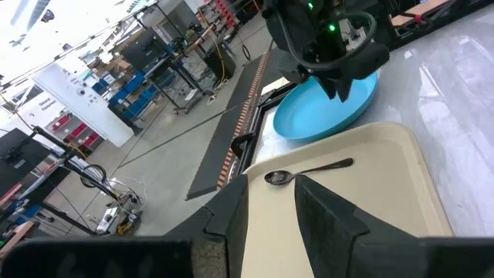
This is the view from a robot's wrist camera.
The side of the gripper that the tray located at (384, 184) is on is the right.
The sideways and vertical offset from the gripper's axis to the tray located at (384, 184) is 18.8 cm to the right and 12.8 cm down.
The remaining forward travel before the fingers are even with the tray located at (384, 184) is 22.6 cm.
